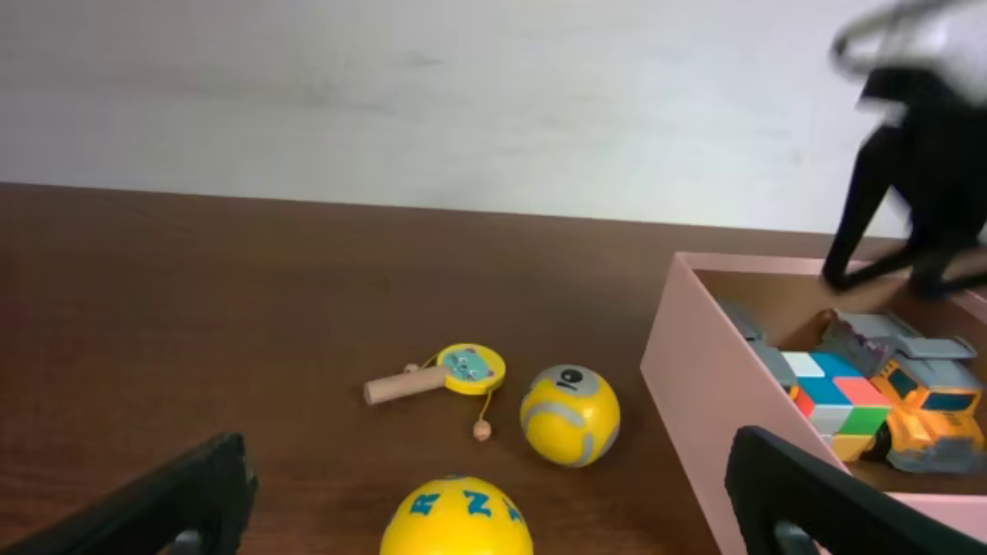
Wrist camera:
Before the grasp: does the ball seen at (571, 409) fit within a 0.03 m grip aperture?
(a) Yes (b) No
(b)
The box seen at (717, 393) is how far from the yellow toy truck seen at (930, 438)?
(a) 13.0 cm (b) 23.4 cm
(a)
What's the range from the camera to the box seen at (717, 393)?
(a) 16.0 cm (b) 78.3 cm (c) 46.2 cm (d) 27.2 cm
(d)
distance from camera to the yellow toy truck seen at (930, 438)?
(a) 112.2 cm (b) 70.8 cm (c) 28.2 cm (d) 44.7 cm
(c)
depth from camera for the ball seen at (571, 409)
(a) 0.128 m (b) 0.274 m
(b)
